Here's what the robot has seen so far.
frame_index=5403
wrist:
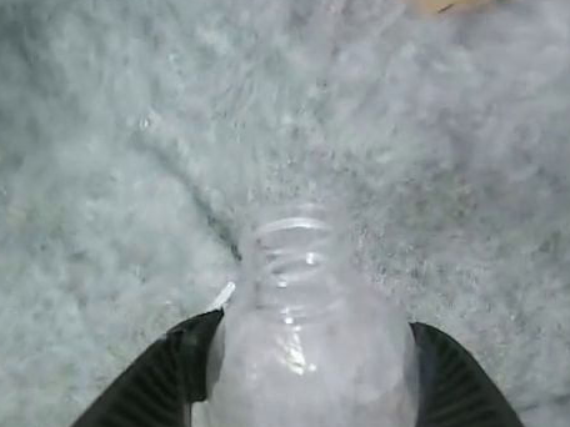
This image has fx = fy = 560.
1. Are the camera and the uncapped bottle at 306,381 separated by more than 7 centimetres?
Yes
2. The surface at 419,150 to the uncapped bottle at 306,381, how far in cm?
11.2 centimetres
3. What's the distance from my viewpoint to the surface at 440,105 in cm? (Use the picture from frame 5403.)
20.4 centimetres
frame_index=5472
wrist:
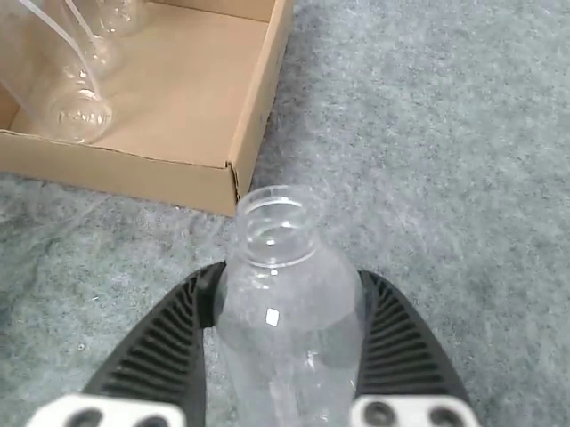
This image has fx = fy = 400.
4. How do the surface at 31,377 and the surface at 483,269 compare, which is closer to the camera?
The surface at 31,377
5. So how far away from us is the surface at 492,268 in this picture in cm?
23.6 centimetres
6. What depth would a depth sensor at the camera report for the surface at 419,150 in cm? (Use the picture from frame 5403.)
20.6 centimetres
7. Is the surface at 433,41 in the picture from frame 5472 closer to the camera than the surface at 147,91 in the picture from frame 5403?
No
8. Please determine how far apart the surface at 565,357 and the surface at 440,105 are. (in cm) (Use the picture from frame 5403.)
11.5 centimetres
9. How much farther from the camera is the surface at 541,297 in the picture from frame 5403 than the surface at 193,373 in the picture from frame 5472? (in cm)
12.6 centimetres
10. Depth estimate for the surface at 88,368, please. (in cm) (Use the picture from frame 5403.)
21.9 centimetres
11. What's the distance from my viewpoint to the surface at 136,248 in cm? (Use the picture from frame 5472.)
22.7 centimetres
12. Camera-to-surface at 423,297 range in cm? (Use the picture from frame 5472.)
22.6 centimetres
